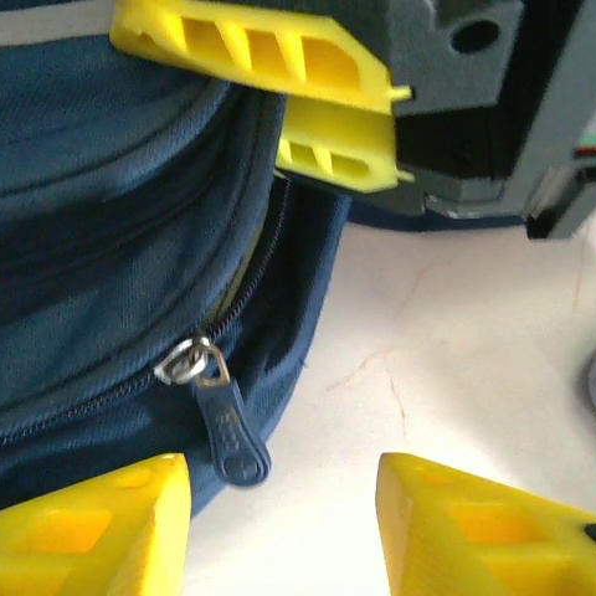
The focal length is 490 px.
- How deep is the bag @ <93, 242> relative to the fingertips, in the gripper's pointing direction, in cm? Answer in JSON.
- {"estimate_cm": 3.2}
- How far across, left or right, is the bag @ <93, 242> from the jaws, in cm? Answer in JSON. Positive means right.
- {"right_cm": -4.2}
